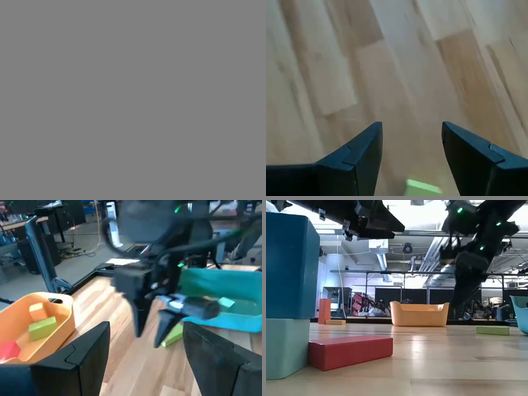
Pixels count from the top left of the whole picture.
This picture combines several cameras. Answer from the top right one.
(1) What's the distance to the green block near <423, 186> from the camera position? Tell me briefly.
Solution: Roughly 14.7 cm from the viewpoint.
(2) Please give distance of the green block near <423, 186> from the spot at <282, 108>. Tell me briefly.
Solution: Roughly 14.7 cm in a straight line.
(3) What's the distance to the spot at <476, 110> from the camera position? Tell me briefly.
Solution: Looks like 16.3 cm.
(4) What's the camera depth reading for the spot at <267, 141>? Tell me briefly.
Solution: 16.5 cm or so.
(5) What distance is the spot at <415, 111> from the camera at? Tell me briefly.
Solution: Close to 16.4 cm.
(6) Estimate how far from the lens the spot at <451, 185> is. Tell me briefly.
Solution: 15.6 cm, roughly.
